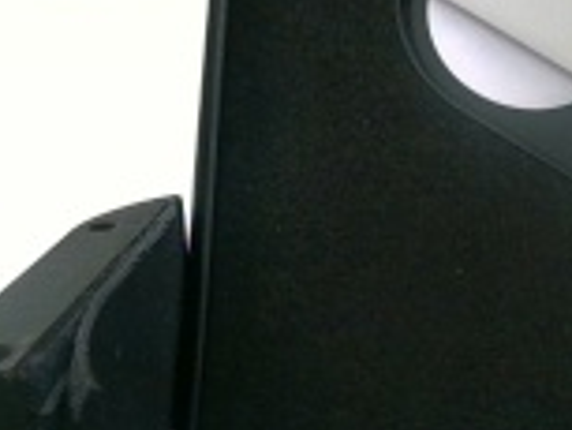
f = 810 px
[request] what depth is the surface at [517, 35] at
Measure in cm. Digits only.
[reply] 32.7
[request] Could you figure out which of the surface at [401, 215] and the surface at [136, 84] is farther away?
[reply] surface at [136, 84]
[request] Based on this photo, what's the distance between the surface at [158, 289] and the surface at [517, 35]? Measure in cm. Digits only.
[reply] 27.7
